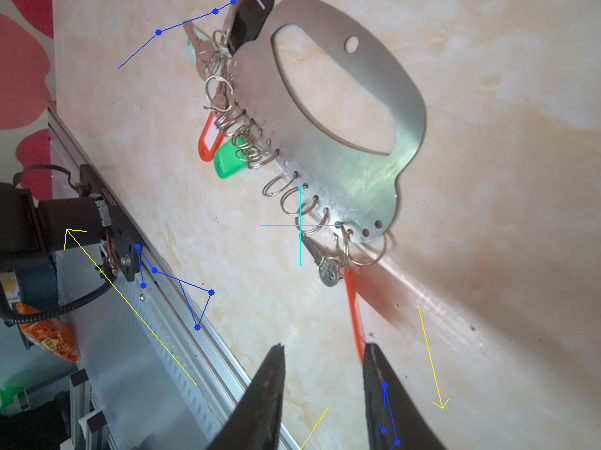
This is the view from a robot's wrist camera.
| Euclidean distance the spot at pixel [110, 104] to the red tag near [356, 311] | 38.0 cm |
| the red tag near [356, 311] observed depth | 15.1 cm |
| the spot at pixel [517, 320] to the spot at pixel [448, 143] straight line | 7.7 cm |
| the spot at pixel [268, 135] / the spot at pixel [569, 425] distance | 20.2 cm |
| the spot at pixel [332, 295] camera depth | 16.1 cm |
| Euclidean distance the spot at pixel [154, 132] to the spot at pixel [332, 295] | 24.4 cm |
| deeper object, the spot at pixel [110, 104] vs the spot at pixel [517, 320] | The spot at pixel [110, 104] |
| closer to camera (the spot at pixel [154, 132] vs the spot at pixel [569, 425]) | The spot at pixel [569, 425] |
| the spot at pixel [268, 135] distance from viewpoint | 17.4 cm |
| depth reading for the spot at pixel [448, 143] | 10.6 cm |
